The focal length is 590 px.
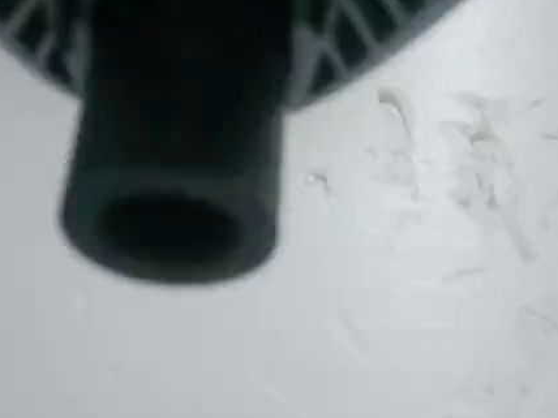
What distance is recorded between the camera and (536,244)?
0.220 meters

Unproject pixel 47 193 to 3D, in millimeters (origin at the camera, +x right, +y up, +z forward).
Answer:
(-91, 6, 242)

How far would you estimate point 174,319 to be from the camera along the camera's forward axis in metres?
0.248

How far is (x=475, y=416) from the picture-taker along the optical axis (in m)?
0.241

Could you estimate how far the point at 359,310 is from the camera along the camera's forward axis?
236mm

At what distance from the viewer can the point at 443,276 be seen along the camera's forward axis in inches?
8.99

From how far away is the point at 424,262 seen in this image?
22.8cm

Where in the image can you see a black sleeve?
(177, 113)

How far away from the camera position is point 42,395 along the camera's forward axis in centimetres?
26.4

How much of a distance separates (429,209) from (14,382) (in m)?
0.190

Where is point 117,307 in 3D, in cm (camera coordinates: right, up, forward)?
(-6.6, -4.1, 24.9)

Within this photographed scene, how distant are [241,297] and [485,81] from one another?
126 mm

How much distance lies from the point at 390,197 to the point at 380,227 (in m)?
0.013

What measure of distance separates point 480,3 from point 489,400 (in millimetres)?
155

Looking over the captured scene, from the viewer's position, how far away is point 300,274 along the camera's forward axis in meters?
0.236
